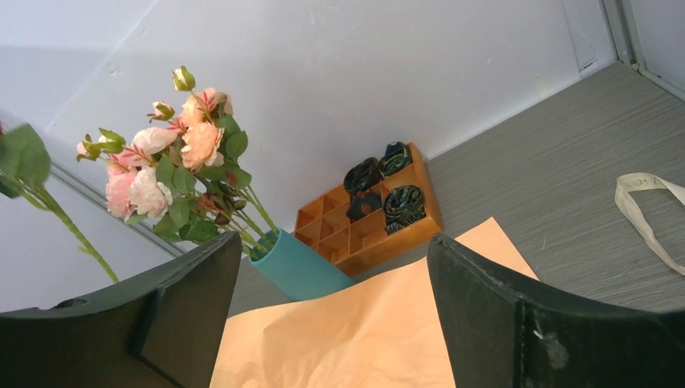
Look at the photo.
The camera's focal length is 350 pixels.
Input: How far is the vase beyond where the jaws currently end, along the gripper axis? Use cm. Roughly is fine. Tell me briefly.
Output: Still 17 cm.
Input: How long is a straight line from the fingertips to the rose at (149, 191)? Use cm. Roughly is fine. Tell me briefly.
Output: Around 37 cm to the rose at (149, 191).
Input: Is the vase located at the right of the gripper, in this picture?
Output: No.
